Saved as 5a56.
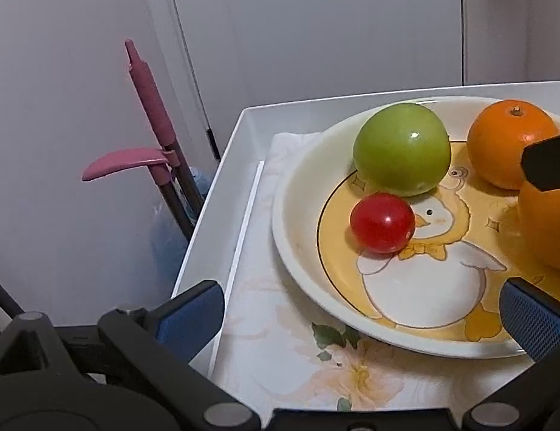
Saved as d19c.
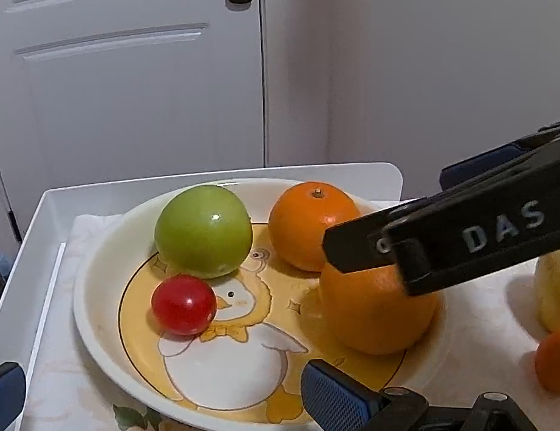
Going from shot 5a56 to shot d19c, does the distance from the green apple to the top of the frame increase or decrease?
increase
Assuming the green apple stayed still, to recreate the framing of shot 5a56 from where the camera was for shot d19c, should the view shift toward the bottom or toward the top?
toward the bottom
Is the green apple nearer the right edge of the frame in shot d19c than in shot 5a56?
no
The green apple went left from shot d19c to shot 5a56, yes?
no
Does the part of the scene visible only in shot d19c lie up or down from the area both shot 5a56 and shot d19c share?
up
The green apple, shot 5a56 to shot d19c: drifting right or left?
left
